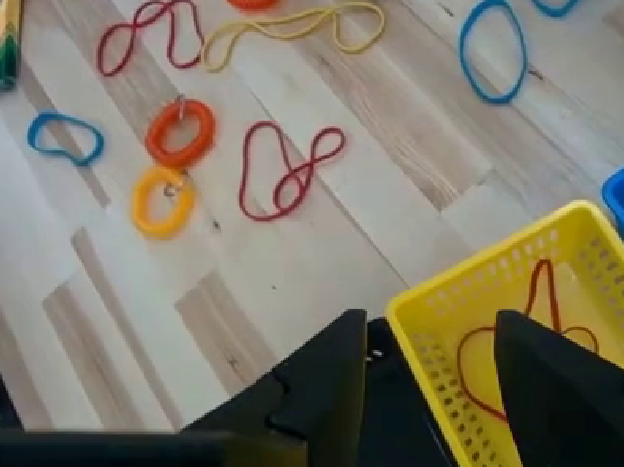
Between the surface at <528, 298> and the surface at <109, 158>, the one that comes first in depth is the surface at <528, 298>.
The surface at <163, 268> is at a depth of 14.8in.
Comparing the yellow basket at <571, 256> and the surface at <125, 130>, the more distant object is the surface at <125, 130>.
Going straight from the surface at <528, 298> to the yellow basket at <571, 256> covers 1.3in.
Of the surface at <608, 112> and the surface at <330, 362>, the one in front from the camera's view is the surface at <330, 362>.
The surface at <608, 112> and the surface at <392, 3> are 6.5in apart.
